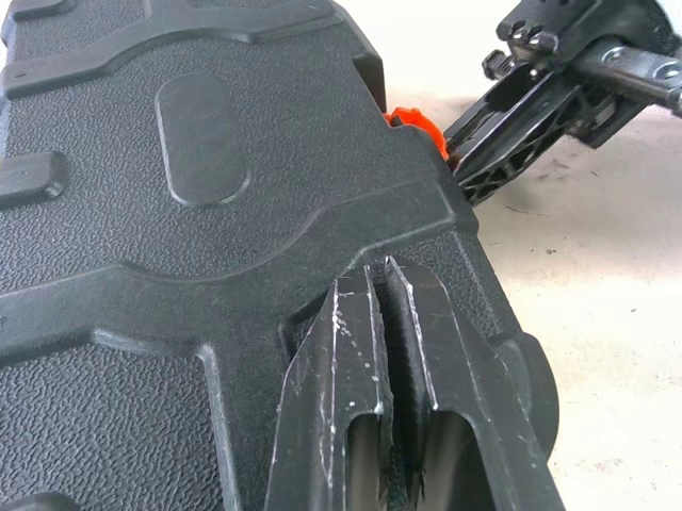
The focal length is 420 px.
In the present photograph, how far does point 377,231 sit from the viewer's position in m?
0.118

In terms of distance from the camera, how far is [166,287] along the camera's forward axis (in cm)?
10.3

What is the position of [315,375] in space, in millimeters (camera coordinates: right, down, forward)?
(-4, 18, 62)

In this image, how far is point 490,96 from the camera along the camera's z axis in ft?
0.562

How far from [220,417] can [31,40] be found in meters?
0.183

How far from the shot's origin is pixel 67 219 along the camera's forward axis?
0.393 feet

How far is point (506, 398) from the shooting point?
60 mm

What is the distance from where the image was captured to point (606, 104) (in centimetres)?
15.2

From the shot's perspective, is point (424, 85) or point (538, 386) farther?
point (424, 85)

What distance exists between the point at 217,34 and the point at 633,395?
201mm

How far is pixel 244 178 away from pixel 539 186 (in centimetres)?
13.2

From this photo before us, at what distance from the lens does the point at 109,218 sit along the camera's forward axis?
120 mm

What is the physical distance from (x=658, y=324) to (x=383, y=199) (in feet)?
0.376

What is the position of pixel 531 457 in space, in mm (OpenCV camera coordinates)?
(25, 27, 55)

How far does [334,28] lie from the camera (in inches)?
6.66

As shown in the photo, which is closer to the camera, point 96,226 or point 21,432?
point 21,432

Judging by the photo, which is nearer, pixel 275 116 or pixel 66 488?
pixel 66 488

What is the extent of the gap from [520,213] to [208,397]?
0.146 m

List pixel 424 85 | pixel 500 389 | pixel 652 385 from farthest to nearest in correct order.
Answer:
pixel 424 85
pixel 652 385
pixel 500 389

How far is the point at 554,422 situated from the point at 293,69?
14.3 centimetres

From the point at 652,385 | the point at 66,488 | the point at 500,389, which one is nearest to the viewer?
the point at 500,389

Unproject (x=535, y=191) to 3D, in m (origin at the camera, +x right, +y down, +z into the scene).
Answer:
(0.086, -0.029, 0.185)

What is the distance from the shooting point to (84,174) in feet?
0.429
